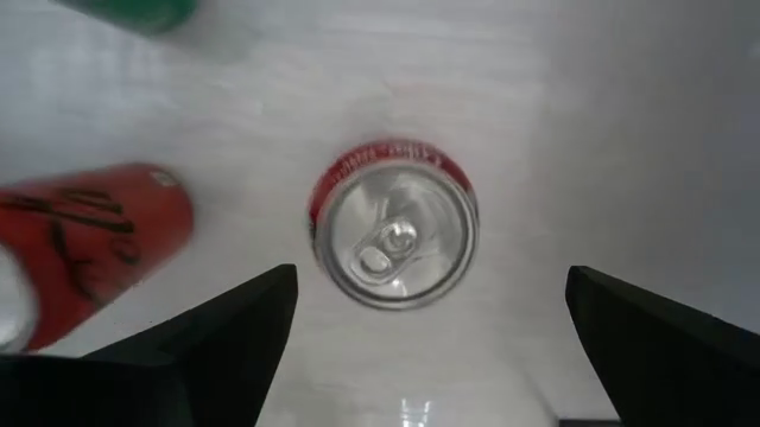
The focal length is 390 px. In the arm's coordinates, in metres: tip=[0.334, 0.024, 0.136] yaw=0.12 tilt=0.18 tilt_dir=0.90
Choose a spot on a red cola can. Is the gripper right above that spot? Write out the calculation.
Red cola can: pixel (96, 224)
Where the gripper would land: (403, 255)
Error right in the picture ≈ -0.121 m
Error up in the picture ≈ 0.006 m
Picture right, in the arm's axes = (cos(yaw), sin(yaw)) = (cos(0.12), sin(0.12)) = (0.993, 0.120)
Picture up, in the arm's axes = (-sin(yaw), cos(yaw)) = (-0.120, 0.993)
Move = error right · picture right + error up · picture up = -0.121 · (0.993, 0.120) + 0.006 · (-0.120, 0.993) = (-0.121, -0.009) m
Target = tip + move = (0.334, 0.024) + (-0.121, -0.009) = (0.213, 0.015) m
Distance to move = √((-0.121)² + (-0.009)²) = 0.121 m
Lined up (within 0.02 m)? 0.121 ≥ 0.02, so no
